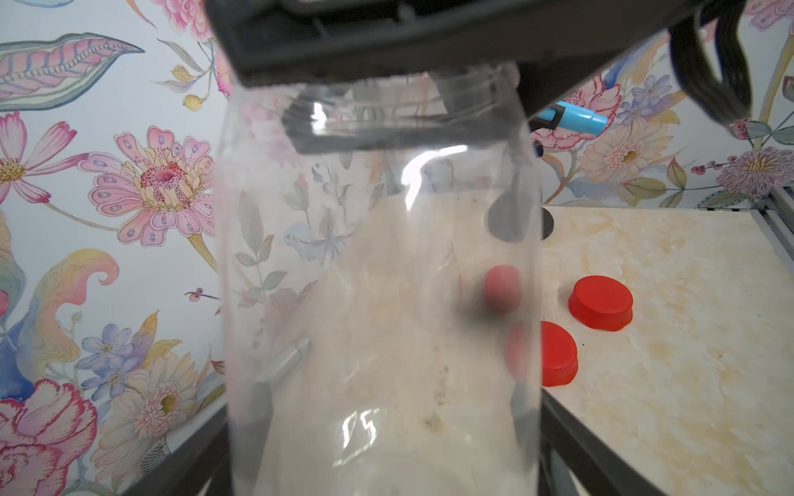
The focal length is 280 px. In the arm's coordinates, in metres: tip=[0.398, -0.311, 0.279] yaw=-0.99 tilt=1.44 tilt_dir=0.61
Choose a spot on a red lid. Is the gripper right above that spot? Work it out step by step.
Red lid: pixel (599, 302)
Spot straight below the gripper: (393, 398)
Offset right in the image ≈ 0.223 m
Offset up in the image ≈ 0.210 m
Image right, in the arm's axes = (cos(yaw), sin(yaw)) = (cos(-0.99), sin(-0.99)) = (0.549, -0.836)
Image up, in the arm's axes = (-sin(yaw), cos(yaw)) = (0.836, 0.549)
Move = offset right · image right + offset up · image up = 0.223 · (0.549, -0.836) + 0.210 · (0.836, 0.549) = (0.298, -0.071) m
Target = tip + move = (0.398, -0.311) + (0.298, -0.071) = (0.696, -0.382) m
Distance to move = √(0.298² + (-0.071)²) = 0.306 m
Lined up (within 0.02 m)? 0.306 ≥ 0.02, so no
